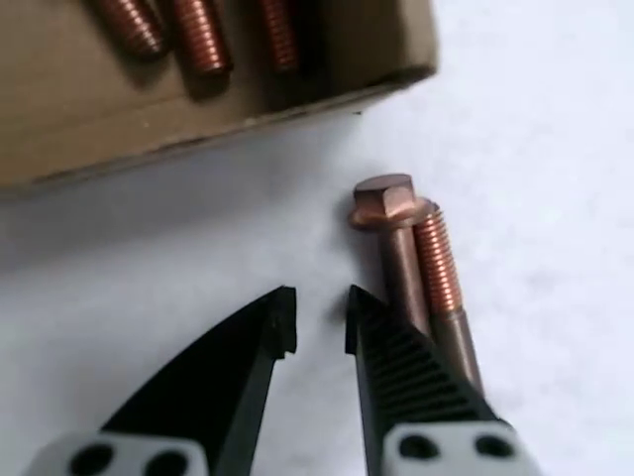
How far off is the spot at pixel (225, 241) from whoever took this picture? Report lengths in centimetres. Format: JSON
Answer: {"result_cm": 12}
What's the 3D distance the spot at pixel (225, 241) to the spot at pixel (545, 434)? Report lengths in centimetres. Format: JSON
Answer: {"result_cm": 11}
What's the spatial distance between the spot at pixel (175, 185) and the spot at pixel (357, 449)? Report lengths in centimetres. Format: JSON
Answer: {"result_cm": 9}
How far is the spot at pixel (412, 144) to the spot at pixel (104, 260)? Report lengths in centimetres. Format: JSON
Answer: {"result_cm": 9}
So how far away from us is the spot at pixel (545, 434) in this picture? Report lengths in centimetres. Format: JSON
Answer: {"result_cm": 14}
